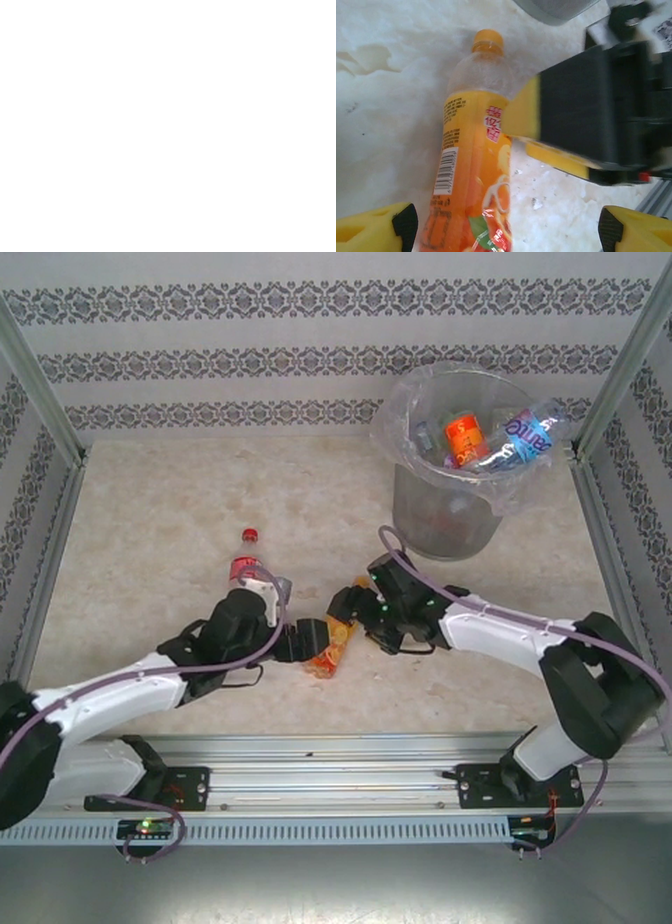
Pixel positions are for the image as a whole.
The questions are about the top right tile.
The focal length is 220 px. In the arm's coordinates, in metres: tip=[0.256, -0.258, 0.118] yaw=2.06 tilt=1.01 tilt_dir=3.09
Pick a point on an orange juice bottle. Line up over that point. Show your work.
Orange juice bottle: at (473, 183)
Spot straight below the gripper: (453, 214)
Error right in the image ~ 0.009 m
Error up in the image ~ 0.020 m
Image right, in the arm's axes = (cos(yaw), sin(yaw)) = (cos(2.06), sin(2.06)) = (-0.470, 0.883)
Image up, in the arm's axes = (-sin(yaw), cos(yaw)) = (-0.883, -0.470)
Move = error right * image right + error up * image up = 0.009 * (-0.470, 0.883) + 0.020 * (-0.883, -0.470) = (-0.022, -0.001) m
Goal = tip + move = (0.256, -0.258) + (-0.022, -0.001) = (0.234, -0.259) m
Distance to move = sqrt((-0.022)**2 + (-0.001)**2) = 0.022 m
Already lined up (within 0.02 m)? 0.022 >= 0.02, so no
